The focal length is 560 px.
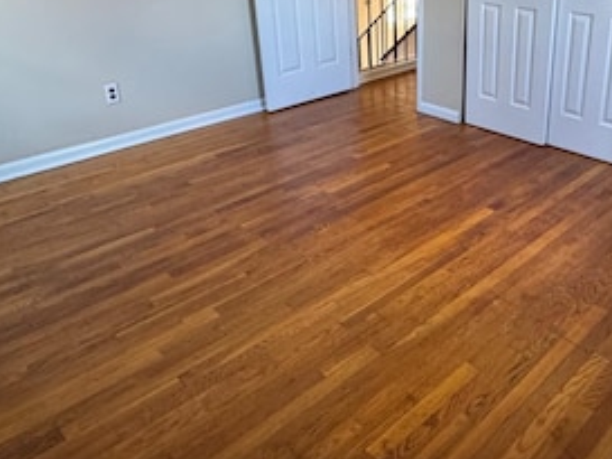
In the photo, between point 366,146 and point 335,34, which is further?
point 335,34

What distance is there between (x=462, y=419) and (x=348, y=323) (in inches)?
21.0

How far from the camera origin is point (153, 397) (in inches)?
73.1

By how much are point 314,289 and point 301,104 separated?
2.23m

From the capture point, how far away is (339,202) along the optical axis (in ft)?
9.02

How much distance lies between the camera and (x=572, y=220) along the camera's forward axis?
238 centimetres

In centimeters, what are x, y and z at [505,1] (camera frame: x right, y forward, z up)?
(115, 292, 132)

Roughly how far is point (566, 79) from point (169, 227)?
2174 mm

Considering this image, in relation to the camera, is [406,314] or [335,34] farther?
[335,34]

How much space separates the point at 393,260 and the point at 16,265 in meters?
1.51

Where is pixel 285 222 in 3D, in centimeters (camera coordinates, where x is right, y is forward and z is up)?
(-6, 264, 5)

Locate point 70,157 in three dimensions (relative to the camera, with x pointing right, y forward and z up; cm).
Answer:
(-126, 348, 44)

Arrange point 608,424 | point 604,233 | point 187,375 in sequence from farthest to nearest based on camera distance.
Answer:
point 604,233 > point 187,375 > point 608,424

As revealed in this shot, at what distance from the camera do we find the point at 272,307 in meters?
2.13

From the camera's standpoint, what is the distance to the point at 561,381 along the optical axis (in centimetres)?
165

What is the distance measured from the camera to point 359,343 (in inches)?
75.3

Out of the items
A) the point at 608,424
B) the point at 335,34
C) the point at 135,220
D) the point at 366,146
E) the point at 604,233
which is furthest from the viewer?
the point at 335,34

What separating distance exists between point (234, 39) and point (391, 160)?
1436 mm

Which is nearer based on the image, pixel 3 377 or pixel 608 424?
pixel 608 424

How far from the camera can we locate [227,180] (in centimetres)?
309

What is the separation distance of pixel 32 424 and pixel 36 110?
1987 mm

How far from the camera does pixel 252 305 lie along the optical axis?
2156 millimetres

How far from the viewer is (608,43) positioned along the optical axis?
2.54 m
